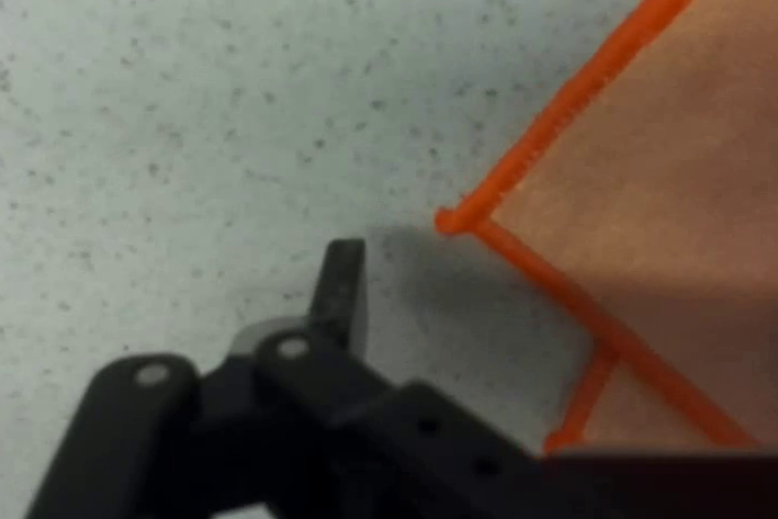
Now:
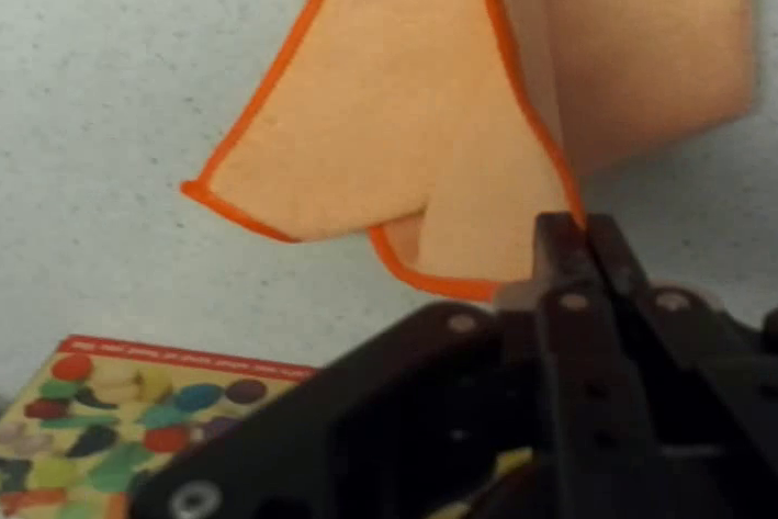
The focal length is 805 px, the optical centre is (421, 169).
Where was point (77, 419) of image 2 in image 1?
out of view
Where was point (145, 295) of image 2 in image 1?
out of view
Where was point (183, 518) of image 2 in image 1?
on the gripper
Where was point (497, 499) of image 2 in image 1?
on the gripper
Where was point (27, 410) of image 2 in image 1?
out of view
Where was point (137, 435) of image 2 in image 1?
out of view
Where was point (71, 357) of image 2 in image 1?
out of view
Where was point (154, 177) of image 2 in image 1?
hidden
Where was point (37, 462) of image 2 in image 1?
out of view
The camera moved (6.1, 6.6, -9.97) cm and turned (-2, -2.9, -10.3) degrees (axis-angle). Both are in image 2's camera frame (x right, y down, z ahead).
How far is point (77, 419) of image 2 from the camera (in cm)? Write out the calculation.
In image 1: out of view, so can't triangulate
Depth: about 30.4 cm
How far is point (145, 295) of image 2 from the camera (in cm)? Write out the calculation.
In image 1: out of view, so can't triangulate
Depth: about 33.5 cm
